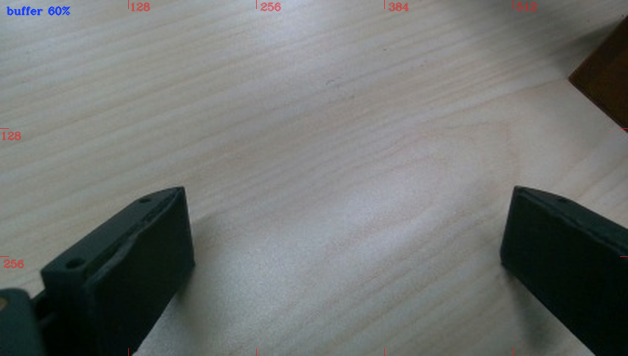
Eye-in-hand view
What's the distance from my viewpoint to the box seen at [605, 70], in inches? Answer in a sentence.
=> In camera coordinates, the box seen at [605, 70] has a depth of 4.5 in.
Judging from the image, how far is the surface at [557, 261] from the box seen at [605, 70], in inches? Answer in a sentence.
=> Measured in 3D, the distance from the surface at [557, 261] to the box seen at [605, 70] is 3.5 in.
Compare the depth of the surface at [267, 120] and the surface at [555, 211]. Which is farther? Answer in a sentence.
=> Of the pair the surface at [267, 120] and the surface at [555, 211], the one farther out is the surface at [267, 120].
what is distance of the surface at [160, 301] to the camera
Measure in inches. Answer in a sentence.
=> In this image, the depth of the surface at [160, 301] is roughly 2.8 in.
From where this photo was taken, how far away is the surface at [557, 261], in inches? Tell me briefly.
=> The surface at [557, 261] sits 2.8 in from the camera.
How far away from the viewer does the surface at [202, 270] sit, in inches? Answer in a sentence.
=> From the viewpoint of this photo, the surface at [202, 270] is 3.7 in away.
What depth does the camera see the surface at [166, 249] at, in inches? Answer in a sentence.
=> The camera is separated from the surface at [166, 249] by 2.9 in.
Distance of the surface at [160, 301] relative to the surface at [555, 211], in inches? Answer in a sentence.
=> The straight-line distance between the surface at [555, 211] and the surface at [160, 301] is 3.6 in.
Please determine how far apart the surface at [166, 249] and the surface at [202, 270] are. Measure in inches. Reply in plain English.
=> Straight-line distance, the surface at [166, 249] to the surface at [202, 270]: 0.9 in.
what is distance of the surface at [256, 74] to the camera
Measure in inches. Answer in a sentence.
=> Relative to the camera, the surface at [256, 74] sits at a depth of 5.1 in.
